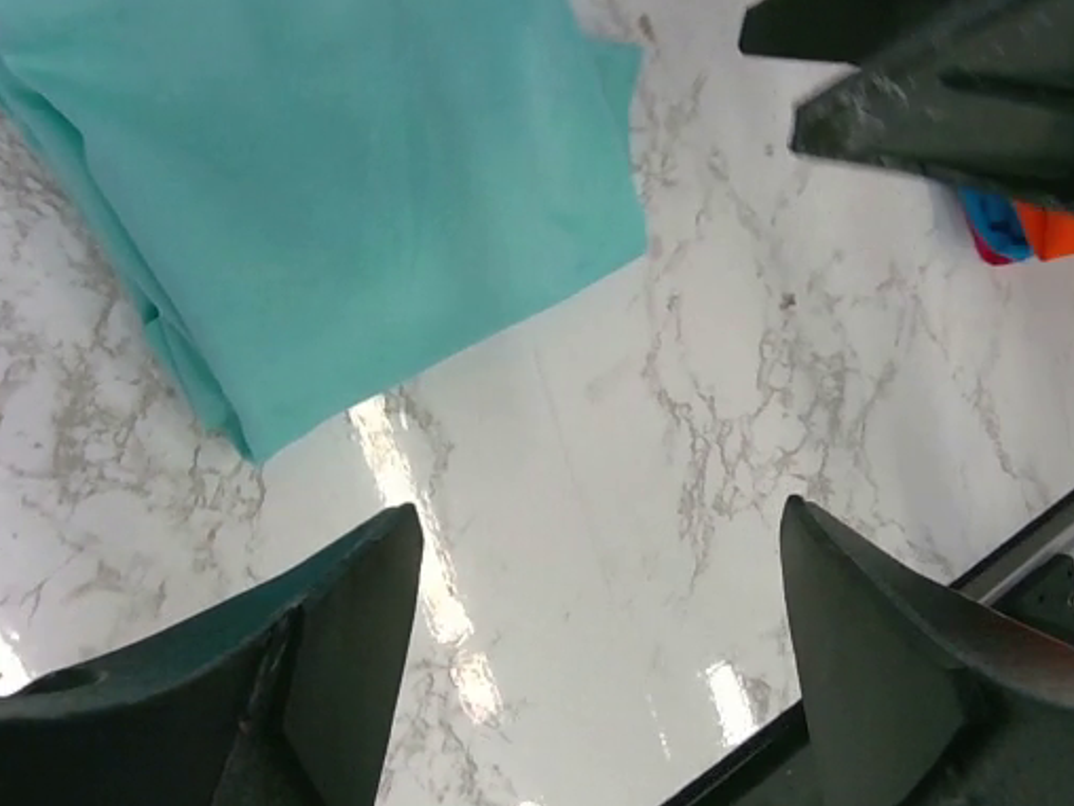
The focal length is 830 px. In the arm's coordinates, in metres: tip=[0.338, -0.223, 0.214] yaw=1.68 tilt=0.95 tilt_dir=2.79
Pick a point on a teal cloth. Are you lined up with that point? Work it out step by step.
Teal cloth: pixel (332, 127)
Where the gripper would land if it went straight down: (315, 437)
Gap right in the picture ≈ 0.000 m
Gap up in the picture ≈ 0.114 m
Picture right, in the arm's axes = (cos(yaw), sin(yaw)) = (cos(1.68), sin(1.68)) = (-0.109, 0.994)
Picture up, in the arm's axes = (-sin(yaw), cos(yaw)) = (-0.994, -0.109)
Move = gap right × picture right + gap up × picture up = 0.000 × (-0.109, 0.994) + 0.114 × (-0.994, -0.109) = (-0.113, -0.012) m
Target = tip + move = (0.338, -0.223) + (-0.113, -0.012) = (0.225, -0.235) m
Length of the move = √((-0.113)² + (-0.012)²) = 0.114 m
Lined up (within 0.02 m)? 0.114 ≥ 0.02, so no
